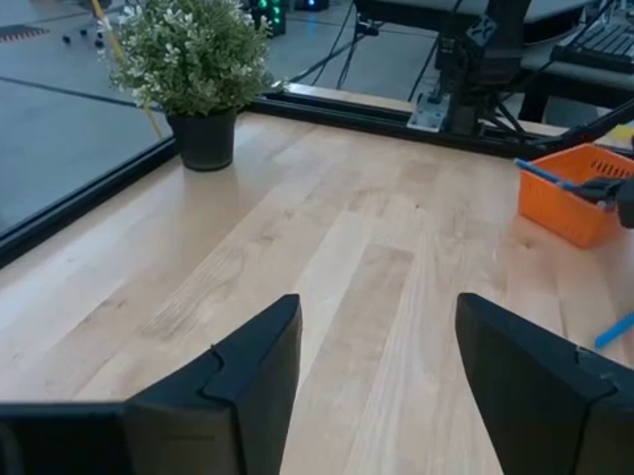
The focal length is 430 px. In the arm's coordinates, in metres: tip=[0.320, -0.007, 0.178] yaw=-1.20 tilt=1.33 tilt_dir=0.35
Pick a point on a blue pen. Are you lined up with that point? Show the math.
Blue pen: at (621, 327)
Where the gripper would land if lowered straight down: below the image
Gap right in the image ~ 0.243 m
Gap up in the image ~ 0.182 m
Image right, in the arm's axes = (cos(yaw), sin(yaw)) = (cos(-1.20), sin(-1.20)) = (0.362, -0.932)
Image up, in the arm's axes = (-sin(yaw), cos(yaw)) = (0.932, 0.362)
Move = gap right * image right + gap up * image up = 0.243 * (0.362, -0.932) + 0.182 * (0.932, 0.362) = (0.258, -0.161) m
Goal = tip + move = (0.320, -0.007) + (0.258, -0.161) = (0.578, -0.168) m
Distance to move = sqrt(0.258**2 + (-0.161)**2) = 0.304 m
Lined up (within 0.02 m)? 0.304 >= 0.02, so no
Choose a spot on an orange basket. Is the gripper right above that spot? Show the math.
Orange basket: at (568, 215)
Where the gripper would land if lowered straight down: below the image
Gap right in the image ~ 0.242 m
Gap up in the image ~ 0.317 m
Image right, in the arm's axes = (cos(yaw), sin(yaw)) = (cos(-1.20), sin(-1.20)) = (0.362, -0.932)
Image up, in the arm's axes = (-sin(yaw), cos(yaw)) = (0.932, 0.362)
Move = gap right * image right + gap up * image up = 0.242 * (0.362, -0.932) + 0.317 * (0.932, 0.362) = (0.383, -0.111) m
Goal = tip + move = (0.320, -0.007) + (0.383, -0.111) = (0.703, -0.118) m
Distance to move = sqrt(0.383**2 + (-0.111)**2) = 0.399 m
Lined up (within 0.02 m)? 0.399 >= 0.02, so no
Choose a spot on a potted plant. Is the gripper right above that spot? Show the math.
Potted plant: at (192, 70)
Where the gripper would land if lowered straight down: below the image
Gap right in the image ~ -0.165 m
Gap up in the image ~ 0.376 m
Image right, in the arm's axes = (cos(yaw), sin(yaw)) = (cos(-1.20), sin(-1.20)) = (0.362, -0.932)
Image up, in the arm's axes = (-sin(yaw), cos(yaw)) = (0.932, 0.362)
Move = gap right * image right + gap up * image up = -0.165 * (0.362, -0.932) + 0.376 * (0.932, 0.362) = (0.291, 0.290) m
Goal = tip + move = (0.320, -0.007) + (0.291, 0.290) = (0.611, 0.283) m
Distance to move = sqrt(0.291**2 + 0.290**2) = 0.411 m
Lined up (within 0.02 m)? 0.411 >= 0.02, so no
